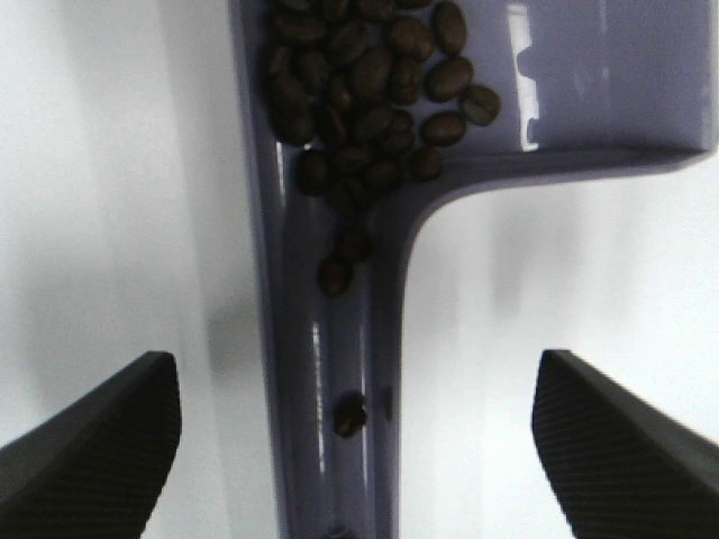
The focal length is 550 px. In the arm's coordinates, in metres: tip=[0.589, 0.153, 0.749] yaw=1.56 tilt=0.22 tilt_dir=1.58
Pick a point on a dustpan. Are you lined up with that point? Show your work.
Dustpan: at (337, 225)
Spot straight below the gripper: (327, 317)
Error right in the picture ≈ 0.003 m
Error up in the picture ≈ 0.026 m
Picture right, in the arm's axes = (cos(yaw), sin(yaw)) = (cos(1.56), sin(1.56)) = (0.011, 1.000)
Picture up, in the arm's axes = (-sin(yaw), cos(yaw)) = (-1.000, 0.011)
Move = error right * picture right + error up * picture up = 0.003 * (0.011, 1.000) + 0.026 * (-1.000, 0.011) = (-0.026, 0.003) m
Goal = tip + move = (0.589, 0.153) + (-0.026, 0.003) = (0.563, 0.156) m
Length of the move = sqrt((-0.026)^2 + 0.003^2) = 0.026 m
Lined up (within 0.02 m)? 0.026 >= 0.02, so no
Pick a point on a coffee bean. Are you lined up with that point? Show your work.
Coffee bean: at (371, 90)
Spot straight below the gripper: (327, 317)
Error right in the picture ≈ 0.010 m
Error up in the picture ≈ 0.060 m
Picture right, in the arm's axes = (cos(yaw), sin(yaw)) = (cos(1.56), sin(1.56)) = (0.011, 1.000)
Picture up, in the arm's axes = (-sin(yaw), cos(yaw)) = (-1.000, 0.011)
Move = error right * picture right + error up * picture up = 0.010 * (0.011, 1.000) + 0.060 * (-1.000, 0.011) = (-0.060, 0.011) m
Goal = tip + move = (0.589, 0.153) + (-0.060, 0.011) = (0.529, 0.164) m
Length of the move = sqrt((-0.060)^2 + 0.011^2) = 0.061 m
Lined up (within 0.02 m)? 0.061 >= 0.02, so no
